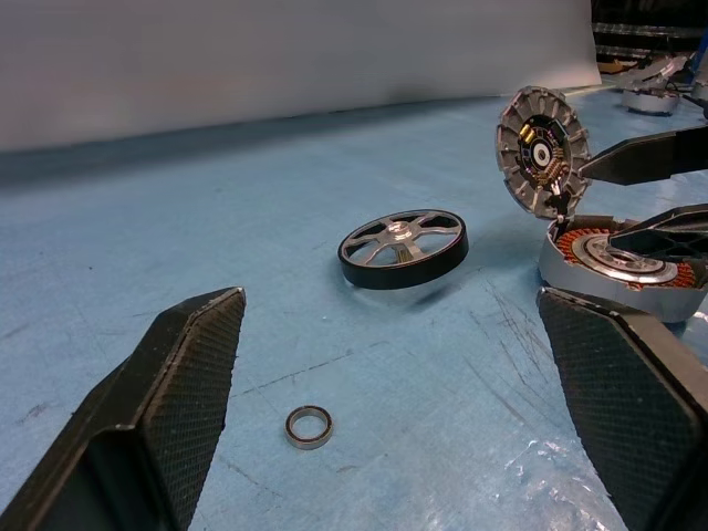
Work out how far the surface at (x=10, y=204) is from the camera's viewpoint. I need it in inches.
roughly 15.0 in

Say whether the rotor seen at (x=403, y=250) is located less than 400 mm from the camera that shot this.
yes

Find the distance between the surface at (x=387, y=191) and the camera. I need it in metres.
roughly 0.418 m

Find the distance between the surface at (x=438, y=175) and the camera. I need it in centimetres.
roughly 46.1 cm

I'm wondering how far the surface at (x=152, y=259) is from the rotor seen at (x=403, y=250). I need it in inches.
roughly 7.0 in

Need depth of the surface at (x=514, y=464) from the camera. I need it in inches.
roughly 6.8 in

